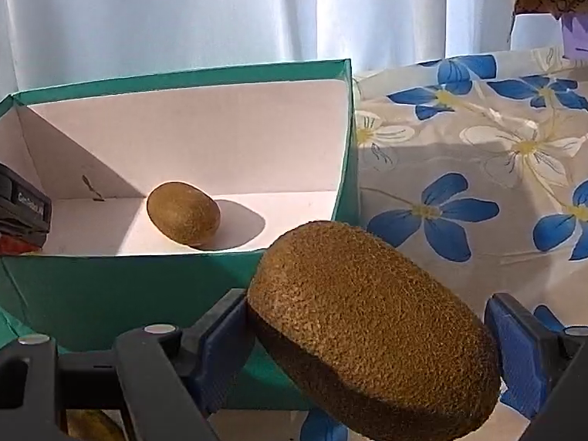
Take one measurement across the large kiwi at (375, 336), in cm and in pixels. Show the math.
Real size ≈ 3.9 cm
Edge pixels: (322, 408), (424, 271)
Apparent size = sqrt((424 - 322)^2 + (408 - 271)^2) = 171 px
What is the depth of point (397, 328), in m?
0.117
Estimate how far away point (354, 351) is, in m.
0.115
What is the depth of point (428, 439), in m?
0.113
